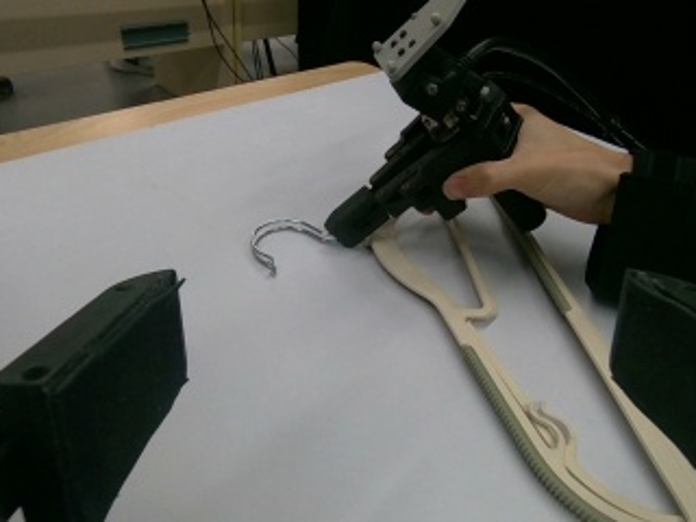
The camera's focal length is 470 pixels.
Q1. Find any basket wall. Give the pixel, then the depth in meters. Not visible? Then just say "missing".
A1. missing

Q2. Give me the range from the camera to the hook at (296, 225). Answer in meters. Tell me briefly. Not visible? Then just say "missing".
A2. 0.346 m or so.

